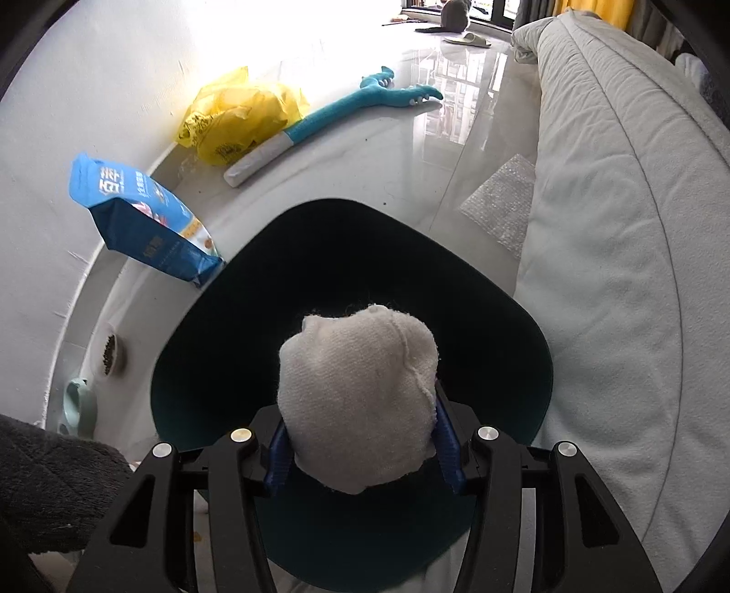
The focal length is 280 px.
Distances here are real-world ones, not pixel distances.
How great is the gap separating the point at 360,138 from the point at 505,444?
69.3 centimetres

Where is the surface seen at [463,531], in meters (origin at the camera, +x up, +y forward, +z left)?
(-0.125, 0.111, -0.055)

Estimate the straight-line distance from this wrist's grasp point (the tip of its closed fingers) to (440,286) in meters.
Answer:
0.08

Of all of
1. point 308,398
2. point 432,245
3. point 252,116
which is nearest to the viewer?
point 308,398

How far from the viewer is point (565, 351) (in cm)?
12.4

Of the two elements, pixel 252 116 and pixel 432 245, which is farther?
pixel 252 116

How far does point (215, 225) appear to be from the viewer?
21.40 inches

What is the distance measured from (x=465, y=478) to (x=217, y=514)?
64 mm

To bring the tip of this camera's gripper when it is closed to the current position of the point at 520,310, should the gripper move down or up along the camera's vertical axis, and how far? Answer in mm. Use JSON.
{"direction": "up", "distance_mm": 34}

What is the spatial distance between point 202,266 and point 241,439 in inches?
19.77

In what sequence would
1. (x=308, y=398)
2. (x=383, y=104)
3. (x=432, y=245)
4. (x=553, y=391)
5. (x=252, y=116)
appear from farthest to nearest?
(x=383, y=104), (x=252, y=116), (x=432, y=245), (x=553, y=391), (x=308, y=398)

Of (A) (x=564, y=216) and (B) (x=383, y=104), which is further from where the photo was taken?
(B) (x=383, y=104)

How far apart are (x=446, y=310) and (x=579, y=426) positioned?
0.10 meters

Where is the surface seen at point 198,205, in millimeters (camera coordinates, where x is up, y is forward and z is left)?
(254, 574, 414)

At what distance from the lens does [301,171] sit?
56.8 cm

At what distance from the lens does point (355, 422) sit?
0.08 metres

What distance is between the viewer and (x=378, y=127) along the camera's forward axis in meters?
0.60

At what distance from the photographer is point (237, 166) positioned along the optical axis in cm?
54.7

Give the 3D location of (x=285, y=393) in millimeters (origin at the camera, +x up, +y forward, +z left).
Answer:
(-29, 88, 26)

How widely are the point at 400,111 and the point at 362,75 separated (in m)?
0.30

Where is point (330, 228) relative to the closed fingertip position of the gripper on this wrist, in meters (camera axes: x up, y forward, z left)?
(0.091, 0.058, 0.025)

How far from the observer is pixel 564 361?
0.12 metres

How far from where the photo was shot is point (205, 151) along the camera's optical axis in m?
0.52

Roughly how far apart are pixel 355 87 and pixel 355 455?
37.86 inches

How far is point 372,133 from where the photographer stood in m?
0.60

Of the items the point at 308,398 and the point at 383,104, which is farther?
the point at 383,104

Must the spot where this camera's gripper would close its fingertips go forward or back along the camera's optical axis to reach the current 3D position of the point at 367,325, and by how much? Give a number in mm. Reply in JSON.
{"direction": "back", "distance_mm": 37}
